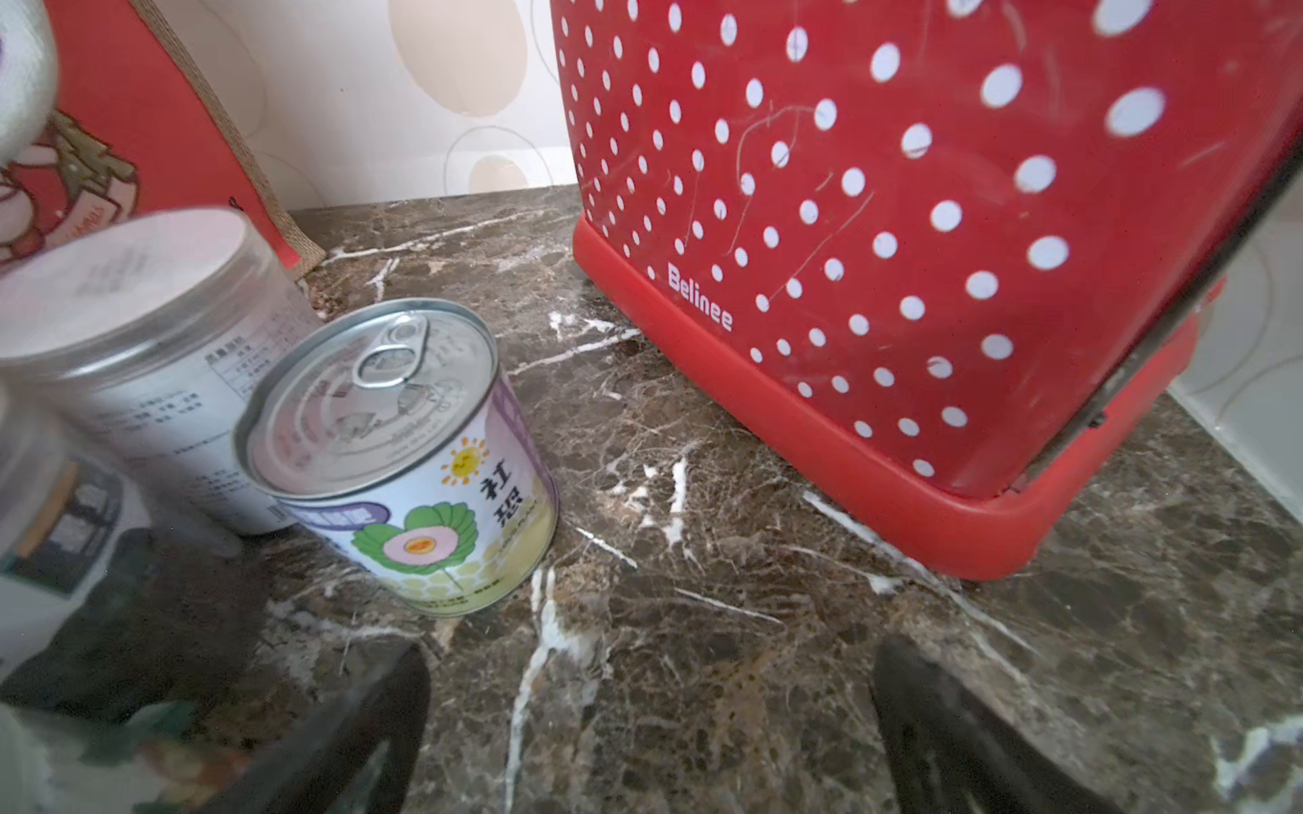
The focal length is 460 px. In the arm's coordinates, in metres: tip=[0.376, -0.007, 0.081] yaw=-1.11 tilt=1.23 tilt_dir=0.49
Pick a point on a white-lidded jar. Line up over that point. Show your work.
White-lidded jar: pixel (140, 315)
Where the gripper would land: (667, 736)
Offset right in the image ≈ -0.150 m
Offset up in the image ≈ 0.080 m
Image right, in the arm's axes = (cos(yaw), sin(yaw)) = (cos(-1.11), sin(-1.11)) = (0.445, -0.896)
Image up, in the arm's axes = (-sin(yaw), cos(yaw)) = (0.896, 0.445)
Move = offset right × image right + offset up × image up = -0.150 × (0.445, -0.896) + 0.080 × (0.896, 0.445) = (0.005, 0.170) m
Goal = tip + move = (0.376, -0.007) + (0.005, 0.170) = (0.381, 0.163) m
Length of the move = √(0.005² + 0.170²) = 0.170 m
Lined up already (within 0.02 m)? 0.170 ≥ 0.02, so no
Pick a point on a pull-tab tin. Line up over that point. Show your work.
Pull-tab tin: pixel (403, 451)
Where the gripper would land: (667, 736)
Offset right in the image ≈ -0.065 m
Offset up in the image ≈ 0.046 m
Image right, in the arm's axes = (cos(yaw), sin(yaw)) = (cos(-1.11), sin(-1.11)) = (0.445, -0.896)
Image up, in the arm's axes = (-sin(yaw), cos(yaw)) = (0.896, 0.445)
Move = offset right × image right + offset up × image up = -0.065 × (0.445, -0.896) + 0.046 × (0.896, 0.445) = (0.012, 0.079) m
Goal = tip + move = (0.376, -0.007) + (0.012, 0.079) = (0.388, 0.072) m
Length of the move = √(0.012² + 0.079²) = 0.080 m
Lined up already (within 0.02 m)? 0.080 ≥ 0.02, so no
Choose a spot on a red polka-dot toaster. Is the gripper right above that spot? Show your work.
Red polka-dot toaster: pixel (917, 246)
Where the gripper would land: (667, 736)
Offset right in the image ≈ 0.067 m
Offset up in the image ≈ 0.073 m
Image right, in the arm's axes = (cos(yaw), sin(yaw)) = (cos(-1.11), sin(-1.11)) = (0.445, -0.896)
Image up, in the arm's axes = (-sin(yaw), cos(yaw)) = (0.896, 0.445)
Move = offset right × image right + offset up × image up = 0.067 × (0.445, -0.896) + 0.073 × (0.896, 0.445) = (0.095, -0.028) m
Goal = tip + move = (0.376, -0.007) + (0.095, -0.028) = (0.471, -0.035) m
Length of the move = √(0.095² + (-0.028)²) = 0.099 m
Lined up (within 0.02 m)? 0.099 ≥ 0.02, so no
